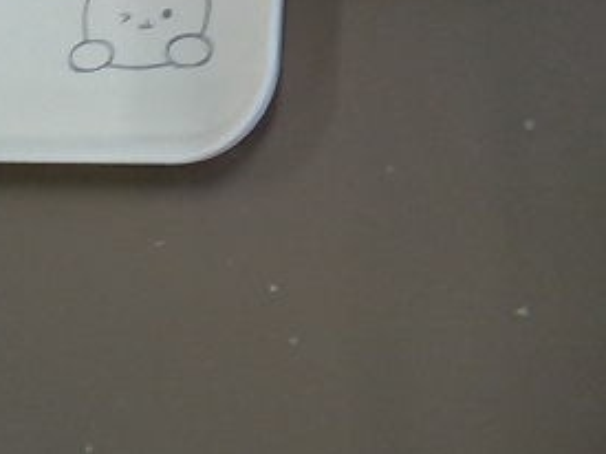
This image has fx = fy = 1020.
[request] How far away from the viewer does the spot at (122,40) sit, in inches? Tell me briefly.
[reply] 14.4in or so.
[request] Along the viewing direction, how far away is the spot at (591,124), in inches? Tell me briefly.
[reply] Somewhere near 12.0in.
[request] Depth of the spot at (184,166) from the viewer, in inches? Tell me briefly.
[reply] 13.9in, roughly.
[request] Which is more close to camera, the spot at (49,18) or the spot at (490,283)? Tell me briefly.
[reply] The spot at (490,283) is the nearer one.
